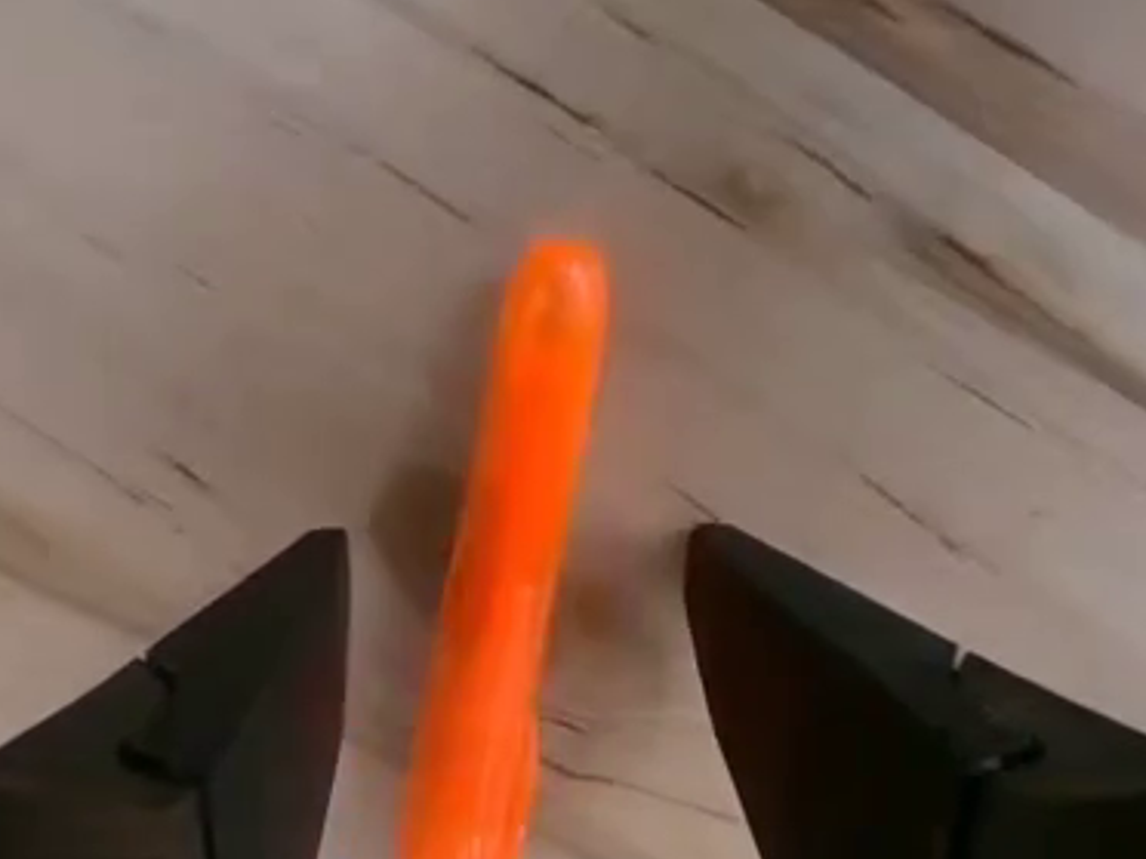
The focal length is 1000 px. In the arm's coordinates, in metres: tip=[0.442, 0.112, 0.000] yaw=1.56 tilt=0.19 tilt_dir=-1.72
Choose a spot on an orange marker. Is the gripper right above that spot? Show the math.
Orange marker: at (506, 580)
Spot straight below the gripper: (530, 563)
Offset right in the image: about -0.002 m
Offset up in the image: about 0.001 m
Image right, in the arm's axes = (cos(yaw), sin(yaw)) = (cos(1.56), sin(1.56)) = (0.011, 1.000)
Image up, in the arm's axes = (-sin(yaw), cos(yaw)) = (-1.000, 0.011)
Move = offset right * image right + offset up * image up = -0.002 * (0.011, 1.000) + 0.001 * (-1.000, 0.011) = (-0.001, -0.002) m
Goal = tip + move = (0.442, 0.112) + (-0.001, -0.002) = (0.441, 0.110) m
Distance to move = sqrt((-0.001)^2 + (-0.002)^2) = 0.002 m
Lined up (within 0.02 m)? 0.002 < 0.02, so yes
